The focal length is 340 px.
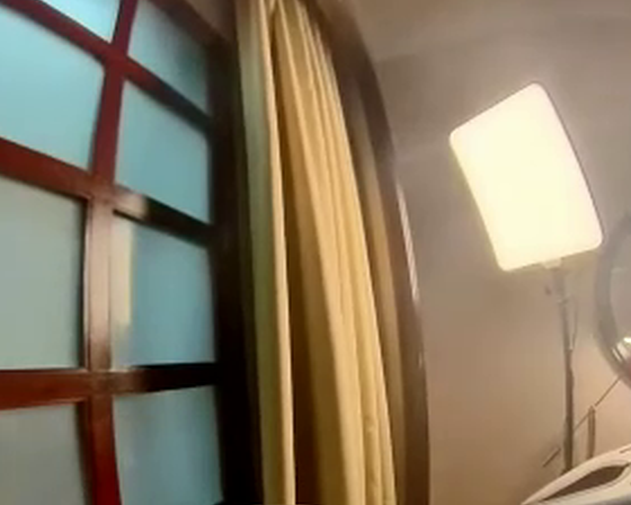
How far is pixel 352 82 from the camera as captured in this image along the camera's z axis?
3.589 feet

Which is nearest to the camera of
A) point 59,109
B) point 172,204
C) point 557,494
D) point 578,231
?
point 557,494

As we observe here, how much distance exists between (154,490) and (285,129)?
689 millimetres

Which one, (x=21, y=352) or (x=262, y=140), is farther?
(x=262, y=140)

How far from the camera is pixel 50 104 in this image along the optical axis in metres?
0.382

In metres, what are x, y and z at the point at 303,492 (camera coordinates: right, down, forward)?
(-0.012, 0.419, 0.500)

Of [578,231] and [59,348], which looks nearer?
[59,348]

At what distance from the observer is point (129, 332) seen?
0.424 metres

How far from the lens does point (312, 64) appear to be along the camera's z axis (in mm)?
840

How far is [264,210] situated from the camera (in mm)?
563

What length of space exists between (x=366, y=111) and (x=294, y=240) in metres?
0.649

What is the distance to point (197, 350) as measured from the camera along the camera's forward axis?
0.544 metres

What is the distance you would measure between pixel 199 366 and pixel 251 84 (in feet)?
1.819

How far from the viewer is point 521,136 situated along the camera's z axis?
83.5 centimetres

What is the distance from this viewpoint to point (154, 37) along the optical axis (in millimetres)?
606

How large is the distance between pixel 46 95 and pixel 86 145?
9.0 cm

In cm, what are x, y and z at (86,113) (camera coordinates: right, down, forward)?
(-32.2, -22.1, 43.5)

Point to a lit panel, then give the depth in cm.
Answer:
[528,179], 84.7 cm
